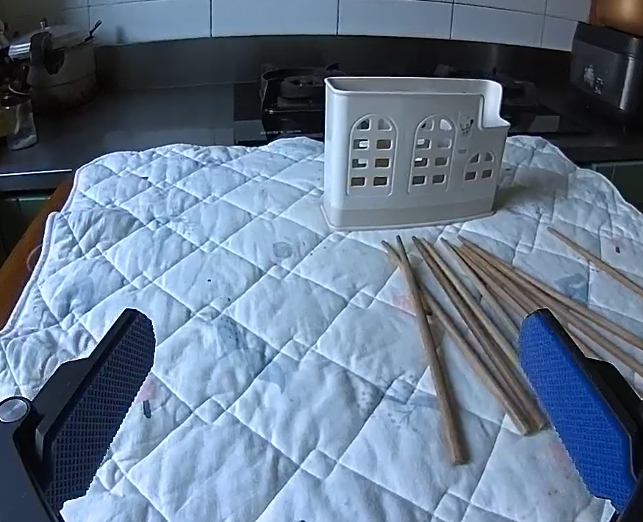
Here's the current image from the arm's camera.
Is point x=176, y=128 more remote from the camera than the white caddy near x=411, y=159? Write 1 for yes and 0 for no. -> 1
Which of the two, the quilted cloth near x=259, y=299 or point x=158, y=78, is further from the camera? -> point x=158, y=78
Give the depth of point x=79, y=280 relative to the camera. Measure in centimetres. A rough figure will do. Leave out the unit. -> 37
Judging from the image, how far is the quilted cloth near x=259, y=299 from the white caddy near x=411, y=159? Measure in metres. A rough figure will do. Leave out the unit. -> 0.20
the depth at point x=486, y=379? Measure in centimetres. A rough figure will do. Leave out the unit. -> 29
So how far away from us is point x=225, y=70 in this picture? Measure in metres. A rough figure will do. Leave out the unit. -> 1.04
